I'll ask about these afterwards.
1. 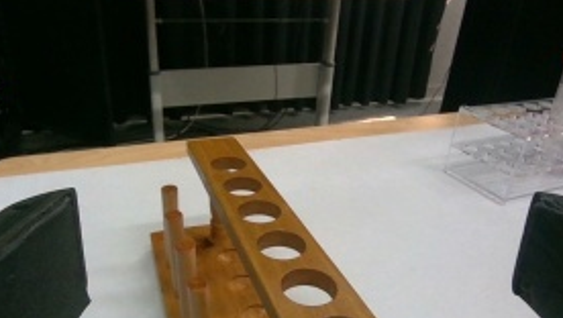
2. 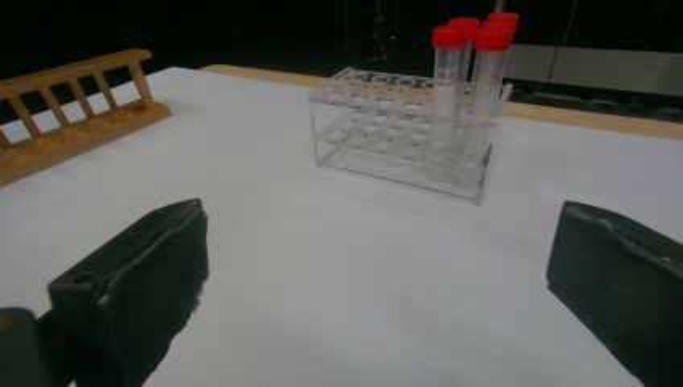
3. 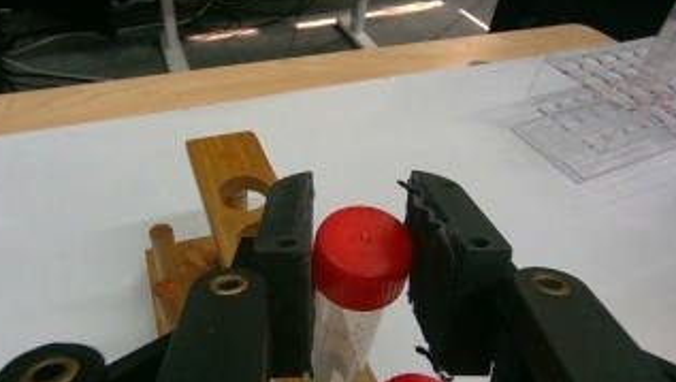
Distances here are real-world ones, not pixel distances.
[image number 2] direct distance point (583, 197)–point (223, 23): 163 cm.
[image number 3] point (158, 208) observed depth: 30 cm.
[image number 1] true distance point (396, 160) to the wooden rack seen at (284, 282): 36 cm.
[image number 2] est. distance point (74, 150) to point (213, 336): 33 cm.
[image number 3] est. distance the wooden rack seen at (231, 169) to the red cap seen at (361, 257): 14 cm.
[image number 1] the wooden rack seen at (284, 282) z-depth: 18 cm.
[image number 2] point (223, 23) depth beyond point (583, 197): 126 cm.
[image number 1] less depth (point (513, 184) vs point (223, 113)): Point (513, 184).
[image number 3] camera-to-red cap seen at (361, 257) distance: 9 cm.
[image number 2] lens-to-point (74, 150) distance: 39 cm.
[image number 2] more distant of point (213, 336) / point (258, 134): Point (258, 134).
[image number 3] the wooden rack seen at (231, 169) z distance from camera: 21 cm.
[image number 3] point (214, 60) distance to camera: 170 cm.
